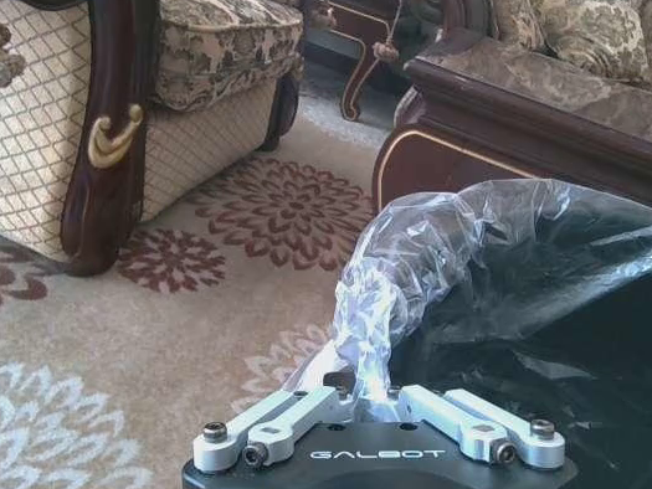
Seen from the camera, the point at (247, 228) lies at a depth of 118 cm.
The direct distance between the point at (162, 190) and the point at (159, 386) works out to 44 cm.
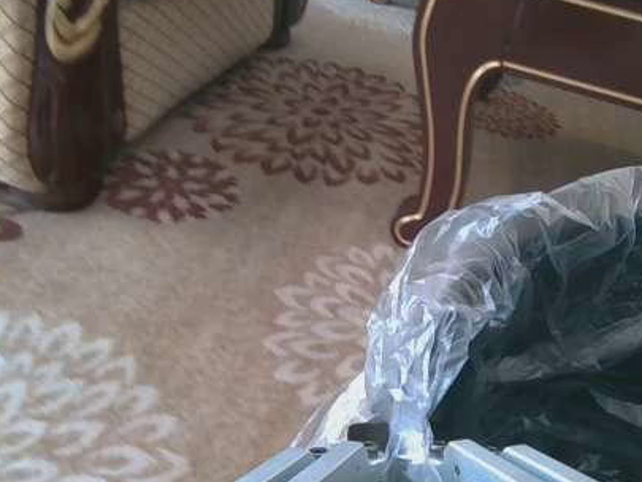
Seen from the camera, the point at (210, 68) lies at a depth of 125 cm.
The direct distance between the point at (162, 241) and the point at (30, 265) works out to 17 cm.
